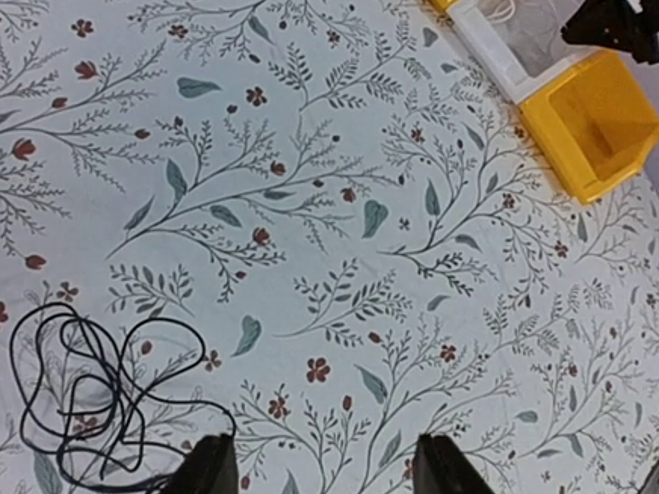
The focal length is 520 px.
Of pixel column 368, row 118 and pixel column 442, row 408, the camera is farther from pixel column 368, row 118.
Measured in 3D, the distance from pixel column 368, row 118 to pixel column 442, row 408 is 0.232 m.
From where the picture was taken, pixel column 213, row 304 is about 0.306 m away.
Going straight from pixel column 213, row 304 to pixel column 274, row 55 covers 0.207 m.
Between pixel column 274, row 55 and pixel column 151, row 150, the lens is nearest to pixel column 151, row 150.
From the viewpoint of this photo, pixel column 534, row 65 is 0.518 m away.
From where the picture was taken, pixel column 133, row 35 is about 0.339 m away.
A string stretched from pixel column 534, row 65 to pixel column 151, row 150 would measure 0.422 m.
